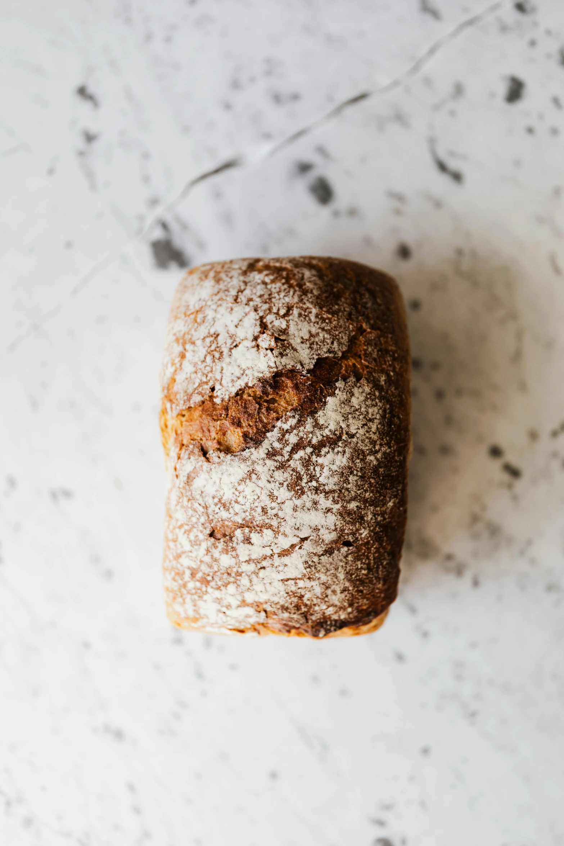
**Question:** For this photo, is the spot at <210, 655> or the loaf of bread closer to the camera? Reply in plain English.
**Answer:** The loaf of bread sits closer.

**Question:** distance from the spot at <234, 704> to the loaf of bread at <286, 446>? Reply in plain English.
**Answer:** Estimated: 22.0 cm.

**Question:** Say the depth of the spot at <234, 704>. Reply in plain English.
**Answer:** It's 47.6 cm away.

**Question:** Camera distance of the spot at <221, 332>? Reply in plain English.
**Answer:** Roughly 35.8 cm.

**Question:** Along the viewing direction, how far away is the spot at <484, 265>? Reply in plain English.
**Answer:** The depth is 46.0 cm.

